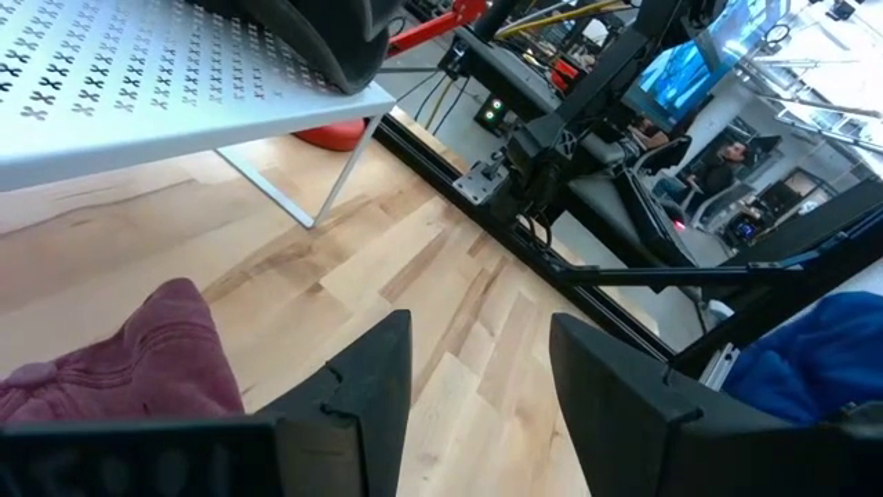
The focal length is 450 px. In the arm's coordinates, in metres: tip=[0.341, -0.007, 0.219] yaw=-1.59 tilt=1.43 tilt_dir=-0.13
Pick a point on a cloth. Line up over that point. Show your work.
Cloth: at (155, 372)
Where the gripper would land: below the picture
Gap right in the picture ≈ -0.070 m
Gap up in the picture ≈ 0.074 m
Picture right, in the arm's axes = (cos(yaw), sin(yaw)) = (cos(-1.59), sin(-1.59)) = (-0.019, -1.000)
Picture up, in the arm's axes = (-sin(yaw), cos(yaw)) = (1.000, -0.019)
Move = gap right × picture right + gap up × picture up = -0.070 × (-0.019, -1.000) + 0.074 × (1.000, -0.019) = (0.075, 0.069) m
New position = tip + move = (0.341, -0.007) + (0.075, 0.069) = (0.416, 0.062) m
Length of the move = √(0.075² + 0.069²) = 0.102 m
Lined up to begin with (within 0.02 m)? 0.102 ≥ 0.02, so no
